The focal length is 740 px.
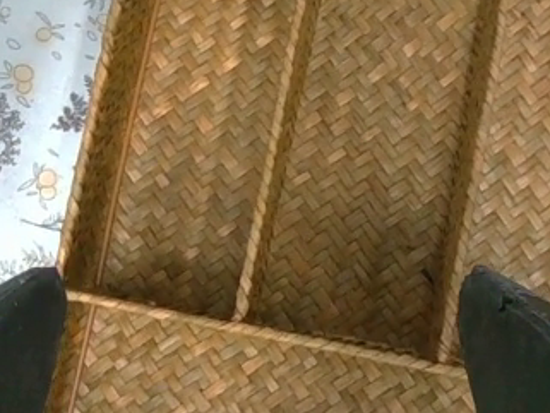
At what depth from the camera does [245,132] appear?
1.246 ft

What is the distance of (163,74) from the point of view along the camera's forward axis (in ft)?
1.27

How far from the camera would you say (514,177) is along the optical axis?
36.8 centimetres

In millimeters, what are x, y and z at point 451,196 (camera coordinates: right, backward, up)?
(84, -357, 5)

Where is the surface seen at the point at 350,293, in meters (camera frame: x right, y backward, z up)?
(0.037, -0.366, -0.043)

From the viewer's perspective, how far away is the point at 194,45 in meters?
0.39

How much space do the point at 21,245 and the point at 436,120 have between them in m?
0.22

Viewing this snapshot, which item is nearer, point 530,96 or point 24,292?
point 24,292

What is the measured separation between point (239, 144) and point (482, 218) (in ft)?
0.41

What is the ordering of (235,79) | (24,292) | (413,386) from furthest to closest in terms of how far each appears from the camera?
(235,79)
(413,386)
(24,292)

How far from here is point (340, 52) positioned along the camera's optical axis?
0.38 metres

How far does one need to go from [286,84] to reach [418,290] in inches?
4.81

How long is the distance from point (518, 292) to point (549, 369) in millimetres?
23

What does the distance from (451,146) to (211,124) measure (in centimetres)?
12.2

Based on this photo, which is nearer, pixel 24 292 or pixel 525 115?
pixel 24 292

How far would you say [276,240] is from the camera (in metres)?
0.37

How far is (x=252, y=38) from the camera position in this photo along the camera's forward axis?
385mm

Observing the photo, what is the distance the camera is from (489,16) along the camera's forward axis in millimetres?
343

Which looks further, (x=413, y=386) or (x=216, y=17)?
(x=216, y=17)

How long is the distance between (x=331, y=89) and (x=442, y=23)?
0.218 feet

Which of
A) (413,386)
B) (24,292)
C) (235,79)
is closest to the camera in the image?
(24,292)

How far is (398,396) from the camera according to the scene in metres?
0.36

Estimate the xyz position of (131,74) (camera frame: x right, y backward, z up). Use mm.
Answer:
(-72, -369, 66)
